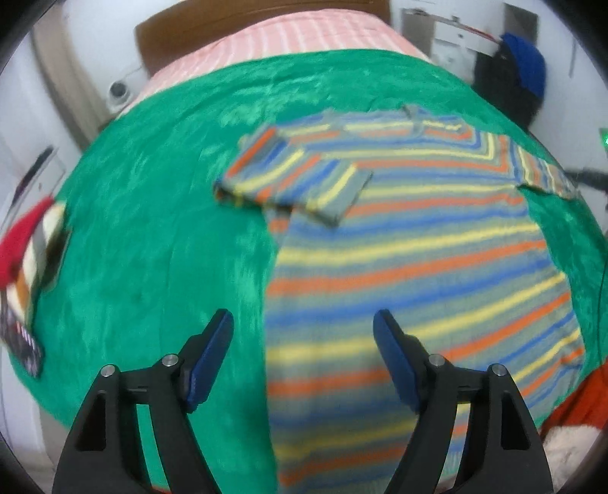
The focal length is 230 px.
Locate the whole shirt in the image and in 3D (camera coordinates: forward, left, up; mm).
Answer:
(410, 243), at (212, -107, 9)

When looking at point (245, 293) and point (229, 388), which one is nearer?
point (229, 388)

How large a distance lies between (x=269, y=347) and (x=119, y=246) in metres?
0.270

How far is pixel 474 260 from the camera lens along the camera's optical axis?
7.51 inches

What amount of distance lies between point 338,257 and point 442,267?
0.334 ft

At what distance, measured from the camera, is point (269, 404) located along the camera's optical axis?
0.152m

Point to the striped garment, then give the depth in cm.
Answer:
[410,266], 19.8 cm

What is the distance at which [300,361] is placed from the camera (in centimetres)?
16.5

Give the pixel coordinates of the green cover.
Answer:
(160, 235)

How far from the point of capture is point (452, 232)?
8.34 inches

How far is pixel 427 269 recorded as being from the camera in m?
0.194

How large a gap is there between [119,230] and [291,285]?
11.62 inches

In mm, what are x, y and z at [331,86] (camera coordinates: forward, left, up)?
(448, -69, 389)

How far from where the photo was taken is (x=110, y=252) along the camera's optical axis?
0.858ft

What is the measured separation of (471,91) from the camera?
43.2 cm

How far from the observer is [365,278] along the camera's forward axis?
7.80 inches

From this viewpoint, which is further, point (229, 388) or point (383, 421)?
point (229, 388)

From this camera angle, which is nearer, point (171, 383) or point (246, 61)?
point (171, 383)

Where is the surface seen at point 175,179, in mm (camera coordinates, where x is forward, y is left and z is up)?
(320, 201, 115)

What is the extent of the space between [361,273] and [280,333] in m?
0.086
